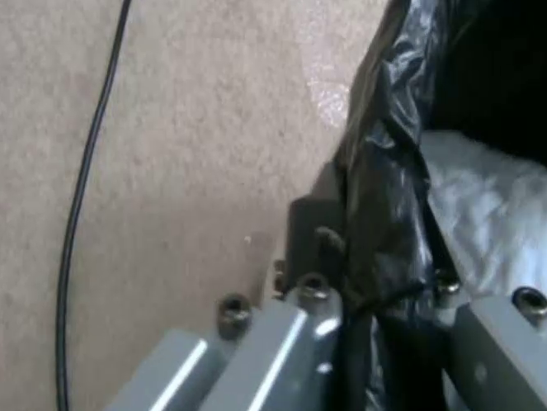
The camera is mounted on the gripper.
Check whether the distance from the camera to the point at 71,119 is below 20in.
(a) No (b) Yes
(b) Yes
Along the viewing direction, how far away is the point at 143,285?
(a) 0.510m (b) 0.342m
(b) 0.342m
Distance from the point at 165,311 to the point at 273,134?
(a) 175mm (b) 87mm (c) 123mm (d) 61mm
(a) 175mm
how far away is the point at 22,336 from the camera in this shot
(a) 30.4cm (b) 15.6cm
(a) 30.4cm
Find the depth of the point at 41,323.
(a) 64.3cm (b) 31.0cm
(b) 31.0cm
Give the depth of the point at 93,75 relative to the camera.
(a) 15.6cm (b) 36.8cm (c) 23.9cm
(b) 36.8cm
